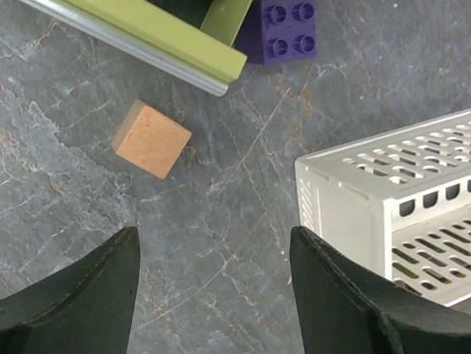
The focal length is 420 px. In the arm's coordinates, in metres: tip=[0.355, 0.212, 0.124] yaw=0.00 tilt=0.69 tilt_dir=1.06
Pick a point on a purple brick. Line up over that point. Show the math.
Purple brick: pixel (277, 34)
Where the gripper would land: (156, 174)
Offset right in the image ≈ 0.064 m
Offset up in the image ≈ 0.071 m
Image right, in the arm's axes = (cos(yaw), sin(yaw)) = (cos(0.00), sin(0.00)) = (1.000, 0.000)
Image up, in the arm's axes = (-sin(yaw), cos(yaw)) = (0.000, 1.000)
Move = offset right × image right + offset up × image up = 0.064 × (1.000, 0.000) + 0.071 × (0.000, 1.000) = (0.064, 0.071) m
Target = tip + move = (0.355, 0.212) + (0.064, 0.071) = (0.419, 0.283) m
Length of the move = √(0.064² + 0.071²) = 0.096 m
Lined up to begin with (within 0.02 m)? 0.096 ≥ 0.02, so no
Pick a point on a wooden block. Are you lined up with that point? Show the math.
Wooden block: pixel (150, 139)
Where the gripper would land: (156, 174)
Offset right in the image ≈ -0.002 m
Offset up in the image ≈ 0.019 m
Image right, in the arm's axes = (cos(yaw), sin(yaw)) = (cos(0.00), sin(0.00)) = (1.000, 0.000)
Image up, in the arm's axes = (-sin(yaw), cos(yaw)) = (0.000, 1.000)
Move = offset right × image right + offset up × image up = -0.002 × (1.000, 0.000) + 0.019 × (0.000, 1.000) = (-0.002, 0.019) m
Target = tip + move = (0.355, 0.212) + (-0.002, 0.019) = (0.353, 0.231) m
Length of the move = √((-0.002)² + 0.019²) = 0.019 m
Lined up (within 0.02 m)? 0.019 < 0.02, so yes
